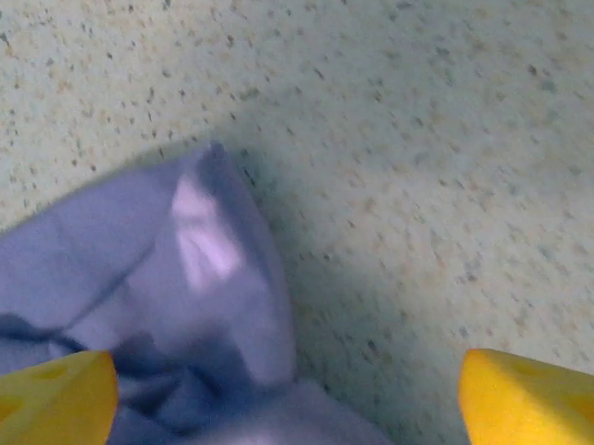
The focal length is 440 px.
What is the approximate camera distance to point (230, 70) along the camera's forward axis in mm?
157

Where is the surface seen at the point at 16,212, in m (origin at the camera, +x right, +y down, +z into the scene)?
(-0.116, -0.004, 0.174)

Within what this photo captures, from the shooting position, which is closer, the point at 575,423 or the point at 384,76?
the point at 575,423

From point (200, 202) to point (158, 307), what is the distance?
55mm

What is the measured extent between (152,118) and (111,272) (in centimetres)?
6.4

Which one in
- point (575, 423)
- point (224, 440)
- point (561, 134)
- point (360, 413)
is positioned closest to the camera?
point (575, 423)

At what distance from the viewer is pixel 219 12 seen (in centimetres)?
15.5

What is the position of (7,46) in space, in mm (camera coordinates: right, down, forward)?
(-116, -71, 166)

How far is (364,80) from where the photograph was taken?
15.2 centimetres

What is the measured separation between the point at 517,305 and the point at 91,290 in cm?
16.2

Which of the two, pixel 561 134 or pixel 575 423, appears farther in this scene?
pixel 561 134

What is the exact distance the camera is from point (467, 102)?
0.149 metres

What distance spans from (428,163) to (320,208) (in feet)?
0.134

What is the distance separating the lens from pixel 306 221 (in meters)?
0.160

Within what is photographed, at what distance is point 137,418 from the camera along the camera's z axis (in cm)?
14.5

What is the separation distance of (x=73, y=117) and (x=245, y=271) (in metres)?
0.096

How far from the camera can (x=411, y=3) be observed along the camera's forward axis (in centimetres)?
14.7

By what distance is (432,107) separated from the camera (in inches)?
5.92

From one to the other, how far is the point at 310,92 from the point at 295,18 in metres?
0.027

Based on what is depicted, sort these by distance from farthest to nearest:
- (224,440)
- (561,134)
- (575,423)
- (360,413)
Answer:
(360,413) > (561,134) > (224,440) > (575,423)

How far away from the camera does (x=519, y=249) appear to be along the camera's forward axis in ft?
0.501

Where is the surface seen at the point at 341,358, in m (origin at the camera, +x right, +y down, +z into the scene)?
(0.017, 0.051, 0.165)

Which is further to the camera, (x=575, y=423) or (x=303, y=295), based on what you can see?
(x=303, y=295)
